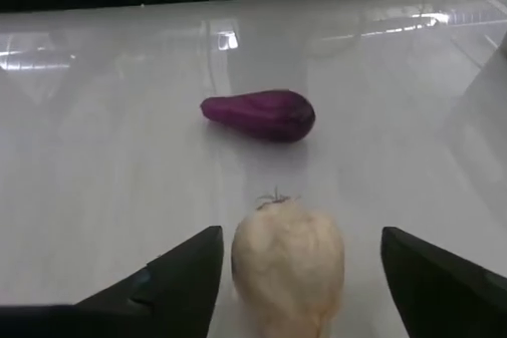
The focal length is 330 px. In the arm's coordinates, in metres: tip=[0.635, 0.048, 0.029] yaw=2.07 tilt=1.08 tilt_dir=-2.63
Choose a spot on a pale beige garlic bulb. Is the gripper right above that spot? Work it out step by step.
Pale beige garlic bulb: at (287, 252)
Going straight down, the gripper lands at: (305, 236)
Error right in the image ~ -0.006 m
Error up in the image ~ -0.015 m
Image right, in the arm's axes = (cos(yaw), sin(yaw)) = (cos(2.07), sin(2.07)) = (-0.479, 0.878)
Image up, in the arm's axes = (-sin(yaw), cos(yaw)) = (-0.878, -0.479)
Move = error right * image right + error up * image up = -0.006 * (-0.479, 0.878) + (-0.015) * (-0.878, -0.479) = (0.016, 0.002) m
Target = tip + move = (0.635, 0.048) + (0.016, 0.002) = (0.651, 0.050) m
Distance to move = sqrt(0.016**2 + 0.002**2) = 0.016 m
Lined up (within 0.02 m)? 0.016 < 0.02, so yes
